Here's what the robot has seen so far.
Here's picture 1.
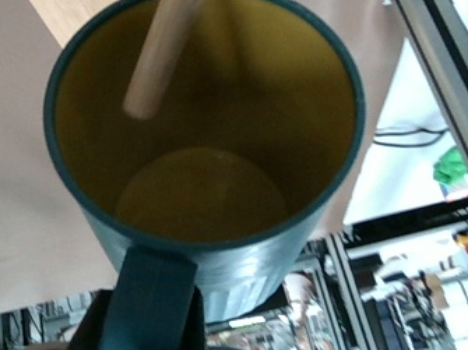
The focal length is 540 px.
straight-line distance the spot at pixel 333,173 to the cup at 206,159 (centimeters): 7.6
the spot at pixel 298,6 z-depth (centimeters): 14.7
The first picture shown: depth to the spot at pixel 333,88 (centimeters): 15.2
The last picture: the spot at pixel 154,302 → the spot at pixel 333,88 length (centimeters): 7.5
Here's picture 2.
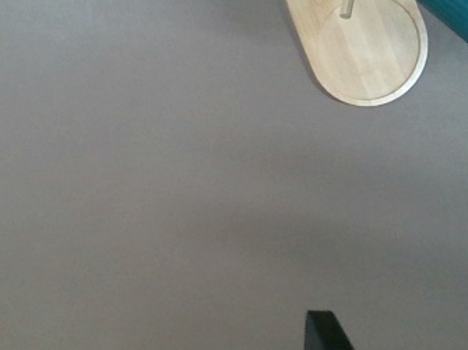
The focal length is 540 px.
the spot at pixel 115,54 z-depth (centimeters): 62.1
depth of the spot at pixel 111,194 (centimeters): 65.6
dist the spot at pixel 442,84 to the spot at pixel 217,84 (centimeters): 26.6
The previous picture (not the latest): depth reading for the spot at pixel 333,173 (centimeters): 15.4
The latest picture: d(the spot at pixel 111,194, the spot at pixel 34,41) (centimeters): 20.5
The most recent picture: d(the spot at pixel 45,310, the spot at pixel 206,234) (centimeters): 22.7
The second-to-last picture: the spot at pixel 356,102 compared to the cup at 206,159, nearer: spot at pixel 356,102
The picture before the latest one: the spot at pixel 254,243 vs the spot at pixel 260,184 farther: spot at pixel 260,184
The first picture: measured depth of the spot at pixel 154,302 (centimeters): 12.6
